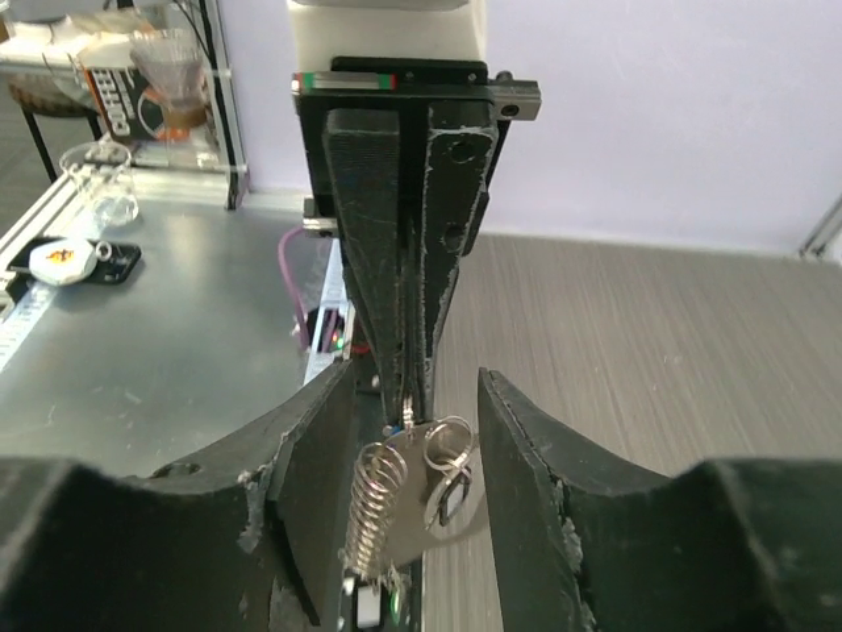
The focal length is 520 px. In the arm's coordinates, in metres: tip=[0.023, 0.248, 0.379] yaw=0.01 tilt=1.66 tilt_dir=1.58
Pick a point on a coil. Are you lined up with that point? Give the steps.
Coil: pixel (382, 473)
Spot straight below the gripper: (400, 505)
Offset right in the image ≈ -0.008 m
Offset up in the image ≈ 0.007 m
Image right, in the arm's axes = (cos(yaw), sin(yaw)) = (cos(0.01), sin(0.01)) = (1.000, 0.010)
Image up, in the arm's axes = (-sin(yaw), cos(yaw)) = (-0.010, 1.000)
Move = offset right × image right + offset up × image up = -0.008 × (1.000, 0.010) + 0.007 × (-0.010, 1.000) = (-0.008, 0.007) m
Goal = tip + move = (0.023, 0.248) + (-0.008, 0.007) = (0.015, 0.255) m
Length of the move = √((-0.008)² + 0.007²) = 0.011 m
Lined up (within 0.02 m)? 0.011 < 0.02, so yes
